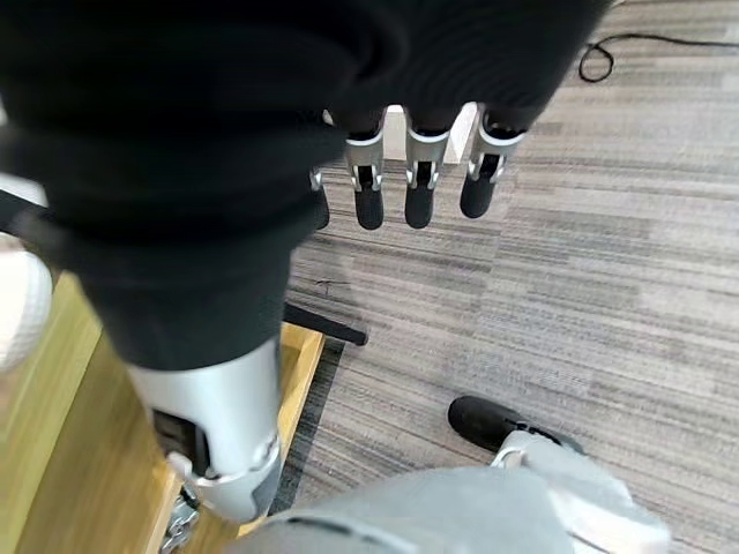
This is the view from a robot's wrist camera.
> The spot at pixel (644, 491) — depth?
The camera is 45.5 centimeters from the spot at pixel (644, 491).
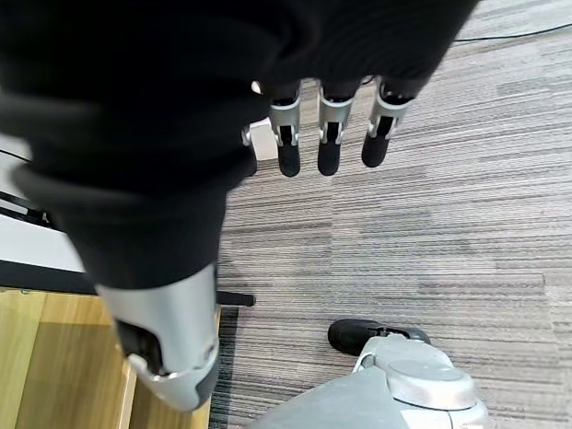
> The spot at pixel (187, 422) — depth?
The camera is 49.7 centimeters from the spot at pixel (187, 422).
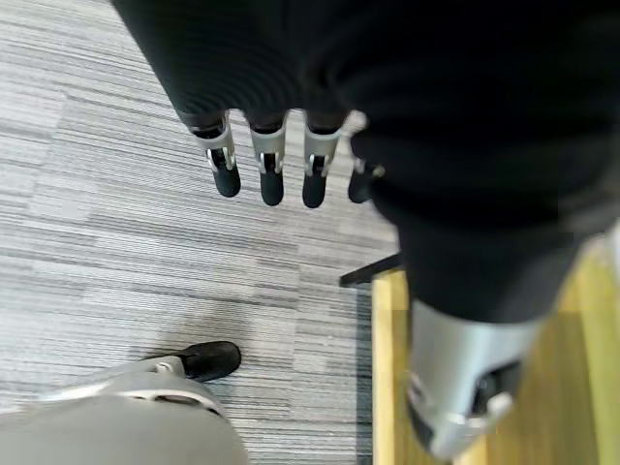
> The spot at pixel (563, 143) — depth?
The camera is 4.7 centimeters from the spot at pixel (563, 143).
